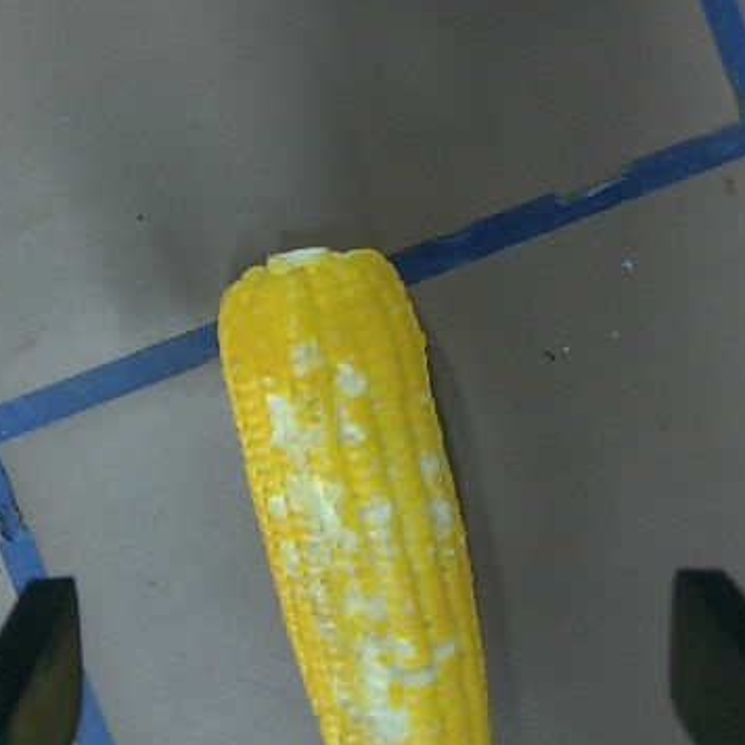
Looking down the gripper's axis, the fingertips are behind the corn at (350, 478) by 7 cm.
